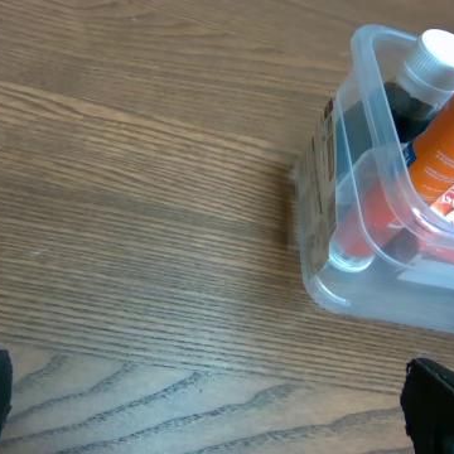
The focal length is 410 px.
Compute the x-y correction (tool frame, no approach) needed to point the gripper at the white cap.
4.1 in to the right, 2.3 in up
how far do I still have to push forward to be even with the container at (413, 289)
3.5 in
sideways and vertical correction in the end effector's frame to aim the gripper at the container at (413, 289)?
3.9 in to the right, 1.5 in down
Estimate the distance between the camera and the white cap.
7.1 in
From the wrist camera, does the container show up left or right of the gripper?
right
